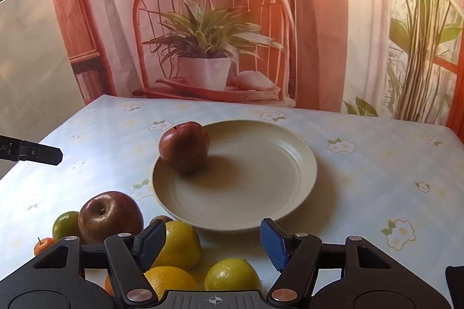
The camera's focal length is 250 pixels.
A horizontal scan of the image sees the red apple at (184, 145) before the green fruit at (65, 225). At which edge, left or right, does the scan finish? left
A sideways reach starts at the lemon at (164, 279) and ends at the green fruit at (65, 225). Which image direction is that, left or right? left
Suppose a haze effect is added that grows stronger toward the top of the picture; which of the green fruit at (65, 225) or the lemon looks hazier? the green fruit
